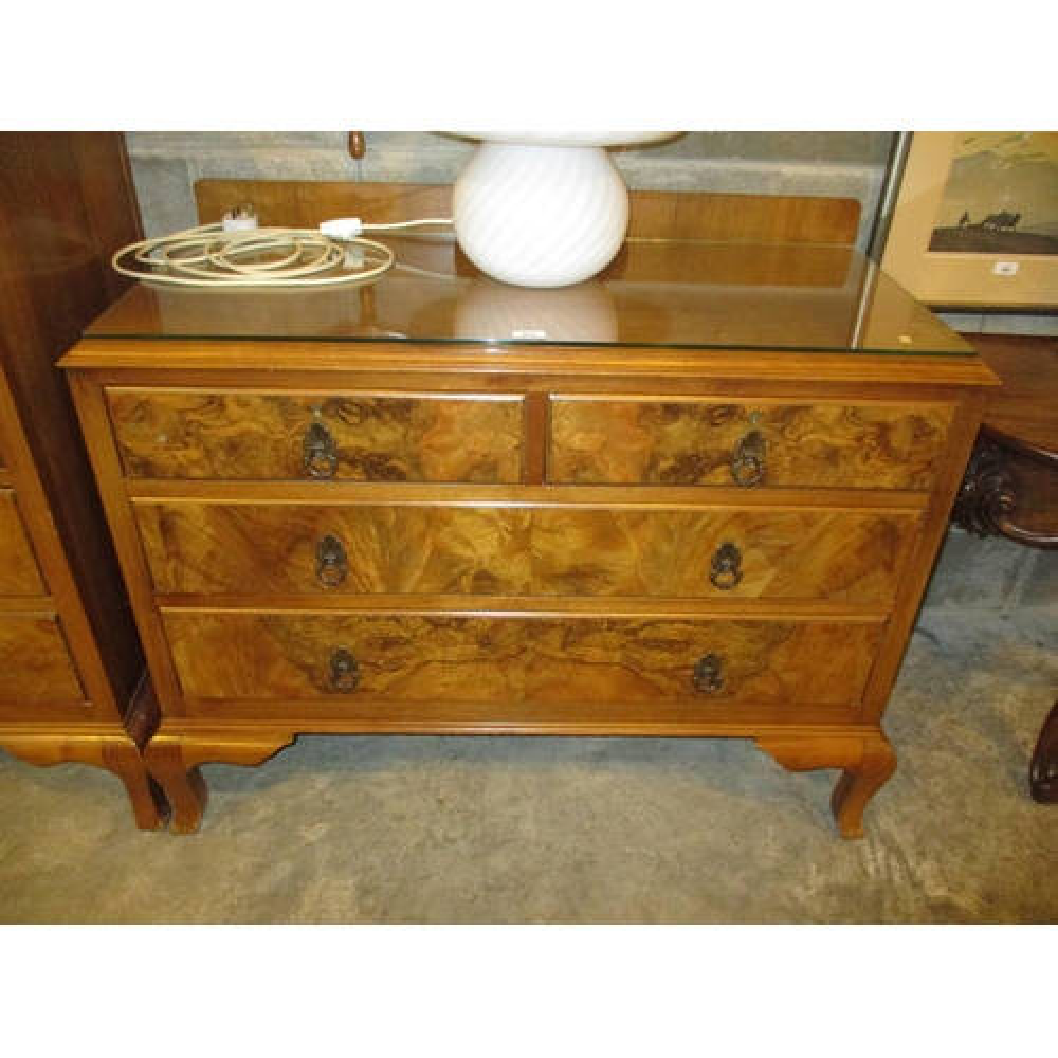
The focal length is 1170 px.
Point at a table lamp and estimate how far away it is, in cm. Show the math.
Position in the image: (542, 204)
Opposite edges: (455, 233), (676, 134)
Span in pixels = √((676 - 455)² + (233 - 134)²) = 242 px
True span ≈ 29.1 cm
Depth = focal length × true span / span in pixels = 1170 × 29.1 / 242 = 140.7 cm
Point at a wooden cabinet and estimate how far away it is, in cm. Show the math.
Position in the image: (534, 506)
Opposite edges: (108, 513), (953, 494)
Span in pixels = √((953 - 108)² + (513 - 494)²) = 845 px
True span ≈ 102.6 cm
Depth = focal length × true span / span in pixels = 1170 × 102.6 / 845 = 142.1 cm
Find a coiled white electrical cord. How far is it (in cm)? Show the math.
Position in the image: (259, 257)
Opposite edges: (111, 261), (449, 223)
Span in pixels = √((449 - 111)² + (261 - 223)²) = 340 px
True span ≈ 45.0 cm
Depth = focal length × true span / span in pixels = 1170 × 45.0 / 340 = 154.9 cm
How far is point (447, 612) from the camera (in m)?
1.495
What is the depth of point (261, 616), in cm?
149.6
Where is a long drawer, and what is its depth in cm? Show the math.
Position in the image: (530, 551)
Opposite edges: (142, 538), (904, 551)
Span in pixels = √((904 - 142)² + (551 - 538)²) = 762 px
True span ≈ 93.8 cm
Depth = focal length × true span / span in pixels = 1170 × 93.8 / 762 = 144.0 cm
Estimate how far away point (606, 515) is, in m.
1.416
